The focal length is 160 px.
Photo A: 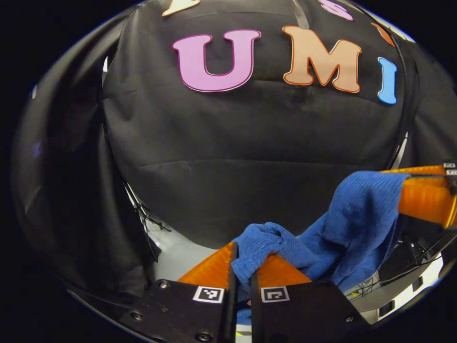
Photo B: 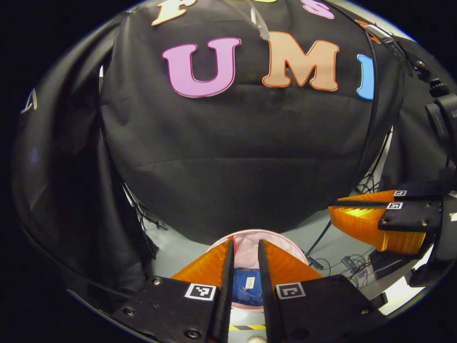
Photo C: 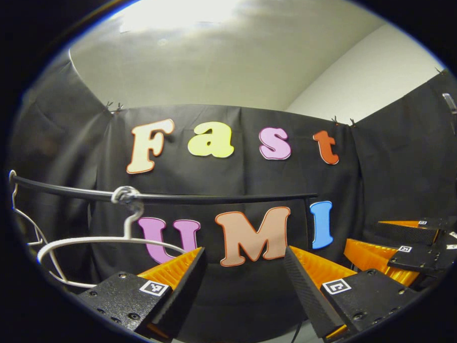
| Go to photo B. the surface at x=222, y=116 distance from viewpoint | 0.570 metres |
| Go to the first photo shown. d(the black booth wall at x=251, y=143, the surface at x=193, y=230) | 0.646 metres |
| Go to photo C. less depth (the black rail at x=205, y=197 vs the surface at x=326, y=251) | The black rail at x=205, y=197 |
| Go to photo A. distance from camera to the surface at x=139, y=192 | 0.713 metres |
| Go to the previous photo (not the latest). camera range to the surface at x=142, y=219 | 0.880 metres |
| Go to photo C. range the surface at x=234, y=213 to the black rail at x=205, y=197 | 0.388 metres |
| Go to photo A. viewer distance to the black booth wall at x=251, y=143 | 0.553 metres |
